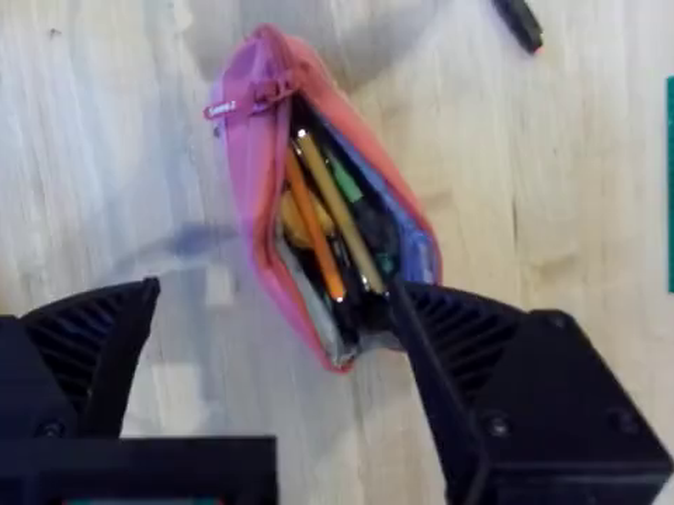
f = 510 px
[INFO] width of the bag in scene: 3.6 in
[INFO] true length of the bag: 7.7 in
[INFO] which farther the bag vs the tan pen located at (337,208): The tan pen
